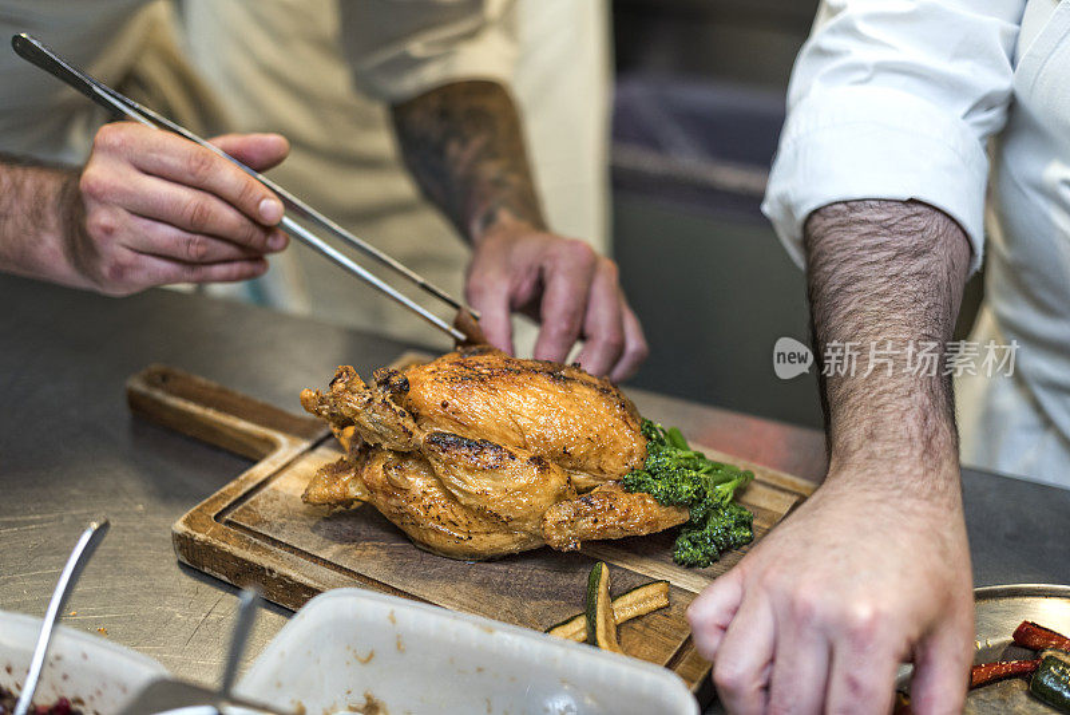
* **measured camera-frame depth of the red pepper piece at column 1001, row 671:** 0.689 m
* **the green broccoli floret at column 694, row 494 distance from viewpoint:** 0.756 m
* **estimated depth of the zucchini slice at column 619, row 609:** 0.718 m
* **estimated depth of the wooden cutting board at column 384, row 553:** 0.761 m
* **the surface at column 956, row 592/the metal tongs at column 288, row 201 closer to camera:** the surface at column 956, row 592
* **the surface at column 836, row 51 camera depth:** 0.837 m
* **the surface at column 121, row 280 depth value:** 0.851 m
